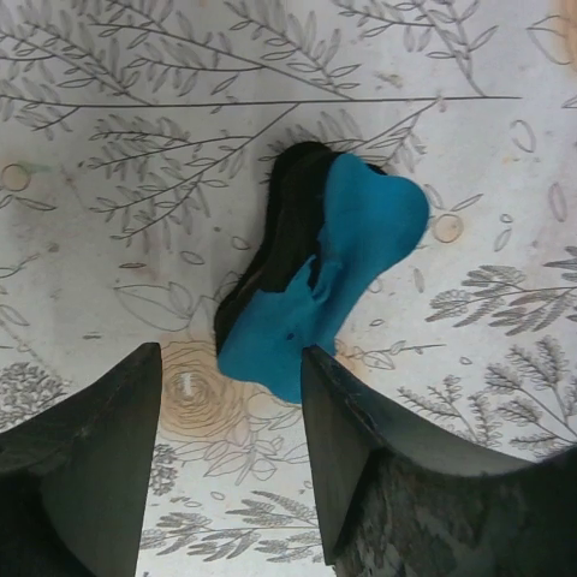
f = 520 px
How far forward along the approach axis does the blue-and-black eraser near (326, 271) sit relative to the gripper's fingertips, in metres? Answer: 0.027 m
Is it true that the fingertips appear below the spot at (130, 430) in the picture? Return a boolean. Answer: False
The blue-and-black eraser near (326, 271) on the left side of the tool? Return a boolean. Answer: False
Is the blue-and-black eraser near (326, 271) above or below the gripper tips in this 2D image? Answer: Above
